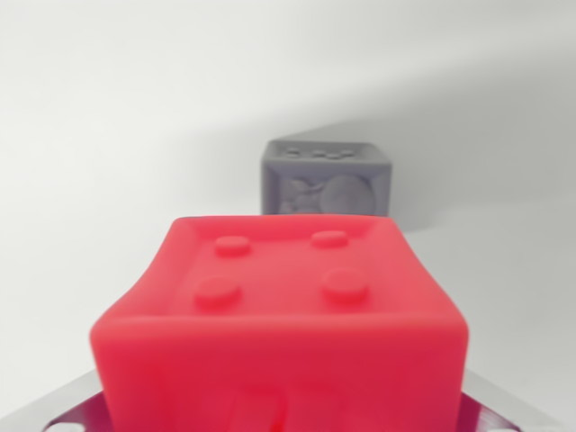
Input: I want to know how far point <388, 344> is from the camera. (Unit: centimetres) Answer in a sentence.
Output: The camera sees point <388, 344> at a depth of 7 cm.
Input: Of point <256, 110> and point <295, 352>, which is a longer way from the camera? Answer in a sentence.
Output: Of point <256, 110> and point <295, 352>, the more remote from the camera is point <256, 110>.
Input: So how far away from us is point <318, 283> in this picture in centimetres? Answer in a sentence.
Output: The distance from the camera to point <318, 283> comes out to 8 cm.
Input: How far is point <182, 22> from where the picture was taken in centimetres? Answer in a sentence.
Output: From the viewpoint of this photo, point <182, 22> is 22 cm away.
Input: Is point <373, 364> out past 10 cm from the camera? Reply YES or NO.
Output: NO
Input: Please tell me the depth of point <256, 193> as seen from the camera. (Unit: centimetres) Answer in a sentence.
Output: The camera is separated from point <256, 193> by 24 cm.
Input: Roughly how far is point <388, 344> from point <256, 193> in the actual scene in centimetres? Answer in a sentence.
Output: The real-world distance between point <388, 344> and point <256, 193> is approximately 18 cm.
